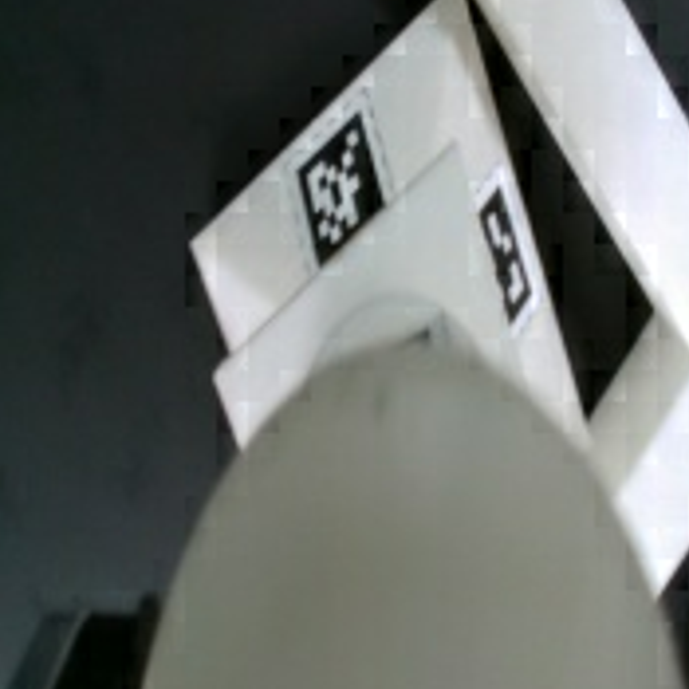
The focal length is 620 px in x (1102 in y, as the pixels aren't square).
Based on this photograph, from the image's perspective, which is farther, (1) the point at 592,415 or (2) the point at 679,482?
(1) the point at 592,415

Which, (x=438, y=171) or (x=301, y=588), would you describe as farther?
(x=438, y=171)

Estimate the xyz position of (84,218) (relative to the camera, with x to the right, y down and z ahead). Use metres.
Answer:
(-0.077, -0.021, 0.191)

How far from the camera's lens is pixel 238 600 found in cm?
6.9

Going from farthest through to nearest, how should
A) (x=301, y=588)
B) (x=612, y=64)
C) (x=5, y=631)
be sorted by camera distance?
(x=5, y=631) > (x=612, y=64) > (x=301, y=588)

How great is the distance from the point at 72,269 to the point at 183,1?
0.189 feet

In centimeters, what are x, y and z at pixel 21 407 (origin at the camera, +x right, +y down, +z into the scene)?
(-10.1, 1.1, 20.2)

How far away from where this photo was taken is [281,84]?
0.180m

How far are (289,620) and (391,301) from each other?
6.0 cm

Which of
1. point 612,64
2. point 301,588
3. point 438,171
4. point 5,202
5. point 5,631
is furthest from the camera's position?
point 5,631

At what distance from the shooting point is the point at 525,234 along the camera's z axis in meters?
0.163

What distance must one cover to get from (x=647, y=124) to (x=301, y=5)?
0.093 m

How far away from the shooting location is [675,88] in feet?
0.555

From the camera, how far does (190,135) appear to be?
184mm

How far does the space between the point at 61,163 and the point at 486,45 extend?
0.126m

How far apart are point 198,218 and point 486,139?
0.085 m

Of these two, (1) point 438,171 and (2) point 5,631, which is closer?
(1) point 438,171

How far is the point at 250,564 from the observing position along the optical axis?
0.069m

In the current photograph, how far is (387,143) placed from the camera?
161mm

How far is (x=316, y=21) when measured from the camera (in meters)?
0.176

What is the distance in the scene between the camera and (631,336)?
180mm

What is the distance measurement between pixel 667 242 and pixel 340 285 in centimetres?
8.3

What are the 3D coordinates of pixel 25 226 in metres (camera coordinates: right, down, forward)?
(-0.096, -0.020, 0.193)
